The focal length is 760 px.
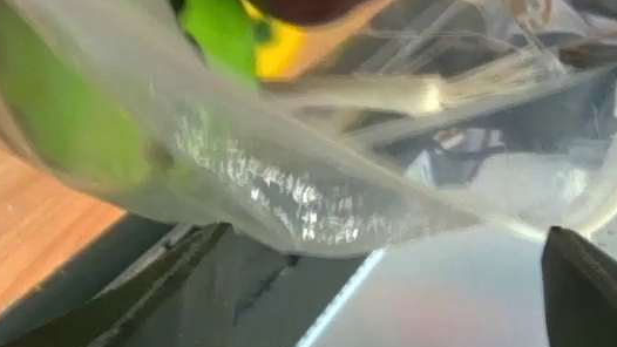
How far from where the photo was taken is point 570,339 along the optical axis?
0.124 metres

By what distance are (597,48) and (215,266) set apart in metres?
0.148

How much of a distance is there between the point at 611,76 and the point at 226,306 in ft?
0.465

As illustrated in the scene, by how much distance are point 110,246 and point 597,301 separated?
12.37 inches

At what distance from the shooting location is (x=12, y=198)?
1.123 ft

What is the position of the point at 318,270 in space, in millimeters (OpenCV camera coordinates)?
(8, 65, 517)

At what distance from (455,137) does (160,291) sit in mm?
132

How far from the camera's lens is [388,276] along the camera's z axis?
1.967 ft

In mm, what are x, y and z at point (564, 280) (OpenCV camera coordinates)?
(45, 19, 129)

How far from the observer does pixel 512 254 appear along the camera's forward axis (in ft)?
2.656

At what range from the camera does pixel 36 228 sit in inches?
13.91

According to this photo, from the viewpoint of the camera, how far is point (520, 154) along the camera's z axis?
0.712ft

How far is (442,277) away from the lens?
2.230 feet

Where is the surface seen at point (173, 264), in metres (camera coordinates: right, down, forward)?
(-0.021, 0.014, 0.125)

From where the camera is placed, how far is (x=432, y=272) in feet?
2.168

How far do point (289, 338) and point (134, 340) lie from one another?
418mm

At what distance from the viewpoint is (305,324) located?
516 millimetres
